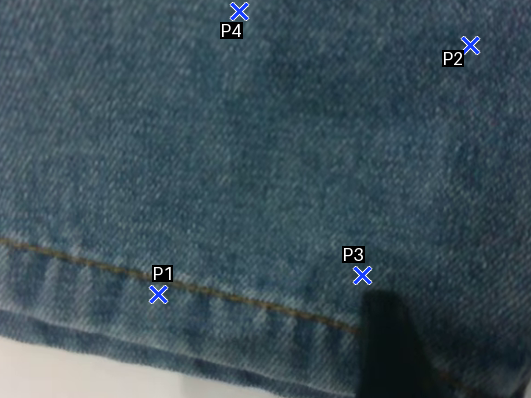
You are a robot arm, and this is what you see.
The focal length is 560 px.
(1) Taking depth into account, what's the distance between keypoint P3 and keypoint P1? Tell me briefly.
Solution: That's roughly 47 mm.
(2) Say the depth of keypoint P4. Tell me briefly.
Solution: About 110 mm.
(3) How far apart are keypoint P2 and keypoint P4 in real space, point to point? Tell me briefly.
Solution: I'd say 45 mm.
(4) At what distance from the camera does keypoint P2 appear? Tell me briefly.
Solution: I'd say 109 mm.
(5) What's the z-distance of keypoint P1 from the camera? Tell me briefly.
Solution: Depth: 130 mm.
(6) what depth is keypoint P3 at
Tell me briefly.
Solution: About 123 mm.
